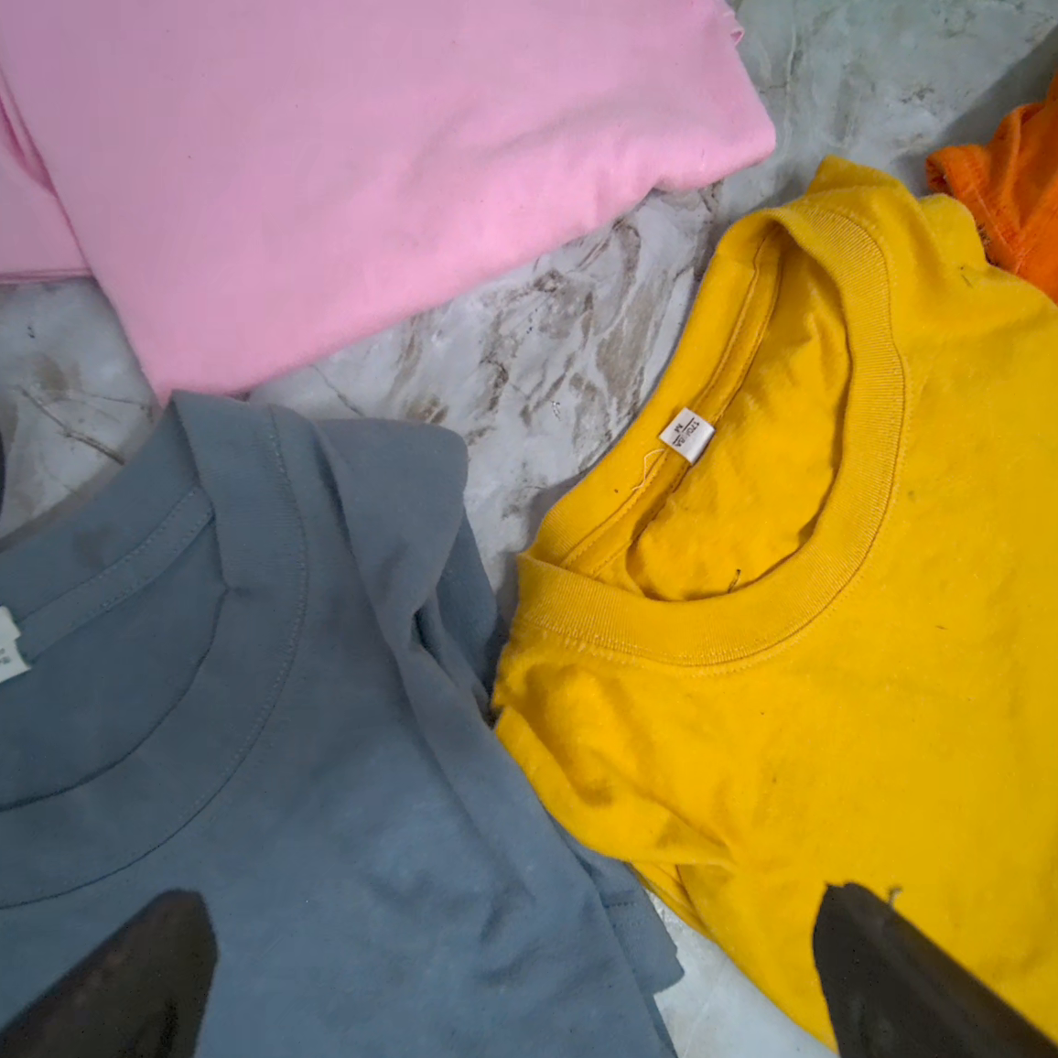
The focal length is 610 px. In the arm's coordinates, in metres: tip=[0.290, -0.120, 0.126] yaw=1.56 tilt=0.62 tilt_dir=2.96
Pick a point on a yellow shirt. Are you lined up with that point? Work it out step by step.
Yellow shirt: at (887, 619)
Spot straight below the gripper: (484, 795)
Gap right in the image ≈ 0.140 m
Gap up in the image ≈ 0.050 m
Image right, in the arm's axes = (cos(yaw), sin(yaw)) = (cos(1.56), sin(1.56)) = (0.011, 1.000)
Image up, in the arm's axes = (-sin(yaw), cos(yaw)) = (-1.000, 0.011)
Move = gap right · image right + gap up · image up = 0.140 · (0.011, 1.000) + 0.050 · (-1.000, 0.011) = (-0.048, 0.141) m
Target = tip + move = (0.290, -0.120) + (-0.048, 0.141) = (0.242, 0.021) m
Length of the move = √((-0.048)² + 0.141²) = 0.149 m
Lined up (within 0.02 m)? 0.149 ≥ 0.02, so no
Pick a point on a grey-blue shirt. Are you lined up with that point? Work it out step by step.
Grey-blue shirt: at (127, 761)
Spot straight below the gripper: (484, 795)
Gap right in the image ≈ -0.103 m
Gap up in the image ≈ 0.010 m
Image right, in the arm's axes = (cos(yaw), sin(yaw)) = (cos(1.56), sin(1.56)) = (0.011, 1.000)
Image up, in the arm's axes = (-sin(yaw), cos(yaw)) = (-1.000, 0.011)
Move = gap right · image right + gap up · image up = -0.103 · (0.011, 1.000) + 0.010 · (-1.000, 0.011) = (-0.011, -0.103) m
Target = tip + move = (0.290, -0.120) + (-0.011, -0.103) = (0.279, -0.223) m
Length of the move = √((-0.011)² + (-0.103)²) = 0.104 m
Lined up (within 0.02 m)? 0.104 ≥ 0.02, so no
